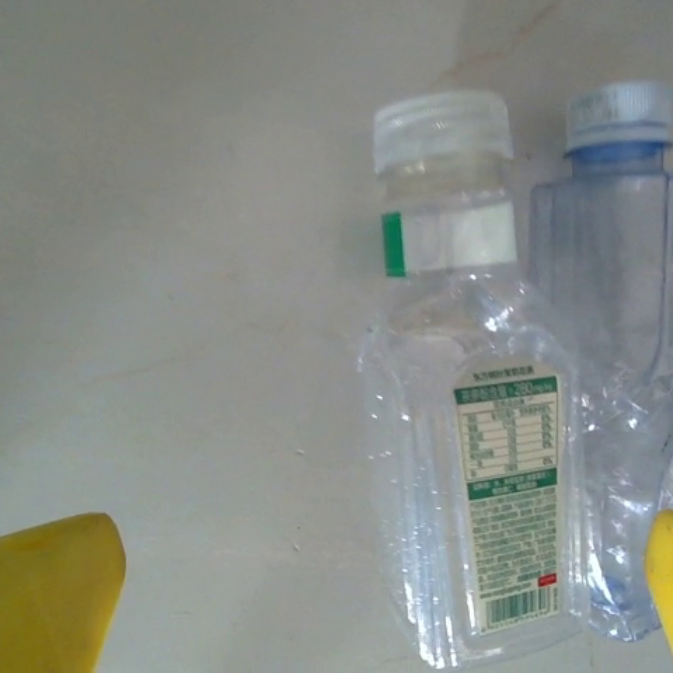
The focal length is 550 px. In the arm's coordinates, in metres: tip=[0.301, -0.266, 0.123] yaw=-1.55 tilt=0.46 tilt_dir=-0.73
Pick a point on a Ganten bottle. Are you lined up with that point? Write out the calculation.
Ganten bottle: at (626, 365)
Spot straight below the gripper: (287, 404)
Error right in the image ≈ 0.097 m
Error up in the image ≈ 0.015 m
Image right, in the arm's axes = (cos(yaw), sin(yaw)) = (cos(-1.55), sin(-1.55)) = (0.021, -1.000)
Image up, in the arm's axes = (-sin(yaw), cos(yaw)) = (1.000, 0.021)
Move = error right × image right + error up × image up = 0.097 × (0.021, -1.000) + 0.015 × (1.000, 0.021) = (0.017, -0.097) m
Goal = tip + move = (0.301, -0.266) + (0.017, -0.097) = (0.318, -0.363) m
Distance to move = √(0.017² + (-0.097)²) = 0.098 m
Lined up (within 0.02 m)? 0.098 ≥ 0.02, so no
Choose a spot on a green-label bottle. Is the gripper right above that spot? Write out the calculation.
Green-label bottle: at (485, 463)
Spot straight below the gripper: (287, 404)
Error right in the image ≈ 0.044 m
Error up in the image ≈ -0.007 m
Image right, in the arm's axes = (cos(yaw), sin(yaw)) = (cos(-1.55), sin(-1.55)) = (0.021, -1.000)
Image up, in the arm's axes = (-sin(yaw), cos(yaw)) = (1.000, 0.021)
Move = error right × image right + error up × image up = 0.044 × (0.021, -1.000) + (-0.007) × (1.000, 0.021) = (-0.006, -0.044) m
Goal = tip + move = (0.301, -0.266) + (-0.006, -0.044) = (0.295, -0.310) m
Distance to move = √((-0.006)² + (-0.044)²) = 0.044 m
Lined up (within 0.02 m)? 0.044 ≥ 0.02, so no
